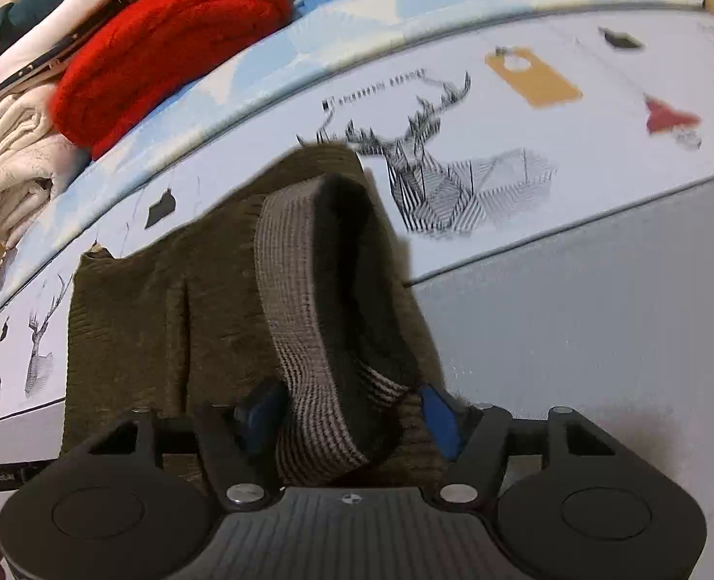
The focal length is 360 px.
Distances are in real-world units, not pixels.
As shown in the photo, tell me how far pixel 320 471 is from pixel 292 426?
2.1 centimetres

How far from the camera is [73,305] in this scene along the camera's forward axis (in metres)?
0.267

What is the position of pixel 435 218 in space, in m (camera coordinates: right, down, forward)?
(0.055, -0.050, 0.247)

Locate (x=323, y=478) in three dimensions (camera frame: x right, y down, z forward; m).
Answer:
(-0.013, 0.073, 0.126)

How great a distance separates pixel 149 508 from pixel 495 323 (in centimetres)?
19.1

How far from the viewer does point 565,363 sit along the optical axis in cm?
17.1

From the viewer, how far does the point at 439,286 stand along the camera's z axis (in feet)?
0.729

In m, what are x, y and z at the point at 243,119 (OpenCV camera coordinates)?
(-0.152, -0.232, 0.436)

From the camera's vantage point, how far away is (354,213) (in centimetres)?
17.0

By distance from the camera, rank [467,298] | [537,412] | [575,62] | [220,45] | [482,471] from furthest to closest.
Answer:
[220,45] → [575,62] → [467,298] → [537,412] → [482,471]

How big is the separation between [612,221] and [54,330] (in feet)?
2.211

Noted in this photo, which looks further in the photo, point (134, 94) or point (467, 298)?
point (134, 94)

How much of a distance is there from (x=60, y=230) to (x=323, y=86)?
0.628 m

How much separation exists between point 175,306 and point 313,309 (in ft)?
0.401

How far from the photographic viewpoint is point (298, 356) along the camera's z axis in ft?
0.481

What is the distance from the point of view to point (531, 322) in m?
0.189

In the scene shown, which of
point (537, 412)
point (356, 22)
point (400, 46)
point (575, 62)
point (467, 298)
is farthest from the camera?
point (356, 22)

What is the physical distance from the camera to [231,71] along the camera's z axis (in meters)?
0.539

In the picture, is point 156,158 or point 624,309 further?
point 156,158

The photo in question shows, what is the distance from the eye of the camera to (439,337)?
0.677ft

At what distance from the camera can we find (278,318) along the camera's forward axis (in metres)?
0.159

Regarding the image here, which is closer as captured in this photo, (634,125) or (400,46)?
(634,125)

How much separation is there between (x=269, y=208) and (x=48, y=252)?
706 millimetres
